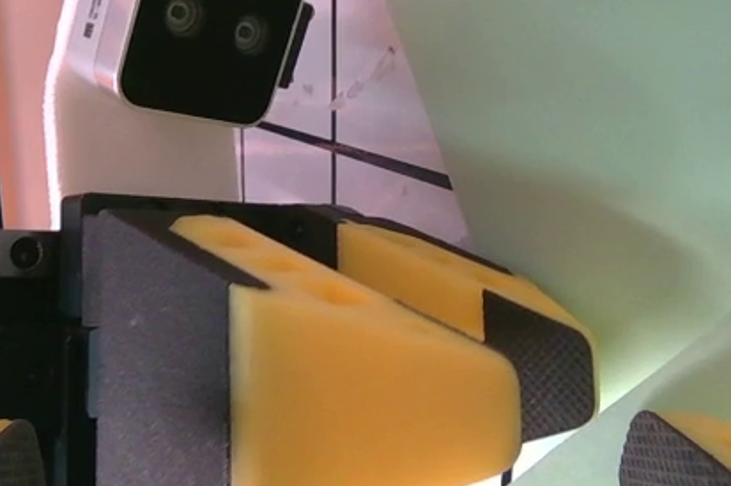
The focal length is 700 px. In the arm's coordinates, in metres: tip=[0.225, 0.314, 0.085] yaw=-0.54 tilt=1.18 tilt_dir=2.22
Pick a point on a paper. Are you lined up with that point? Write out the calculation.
Paper: at (636, 30)
Where the gripper would land if it went straight down: (331, 454)
Error right in the picture ≈ -0.016 m, ignoring height (the point only appears right of the landing spot because of the viewpoint)
Error up in the picture ≈ 0.060 m
Picture right, in the arm's axes = (cos(yaw), sin(yaw)) = (cos(-0.54), sin(-0.54)) = (0.858, -0.514)
Picture up, in the arm's axes = (-sin(yaw), cos(yaw)) = (0.514, 0.858)
Move = error right * picture right + error up * picture up = -0.016 * (0.858, -0.514) + 0.060 * (0.514, 0.858) = (0.017, 0.060) m
New position = tip + move = (0.225, 0.314) + (0.017, 0.060) = (0.242, 0.374) m
Distance to move = sqrt(0.017^2 + 0.060^2) = 0.062 m
Lined up (within 0.02 m)? 0.062 >= 0.02, so no
